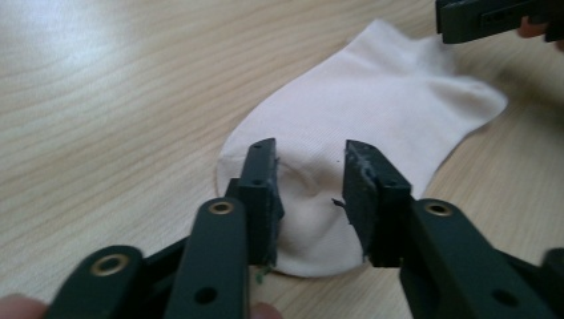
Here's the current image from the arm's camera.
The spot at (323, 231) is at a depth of 9.7 cm.
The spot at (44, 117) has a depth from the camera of 11.2 cm.
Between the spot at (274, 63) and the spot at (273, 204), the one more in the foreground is the spot at (273, 204).
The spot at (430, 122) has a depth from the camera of 16.4 cm.
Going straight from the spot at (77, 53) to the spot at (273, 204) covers 12.4 cm.
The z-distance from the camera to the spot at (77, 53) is 13.3 cm.
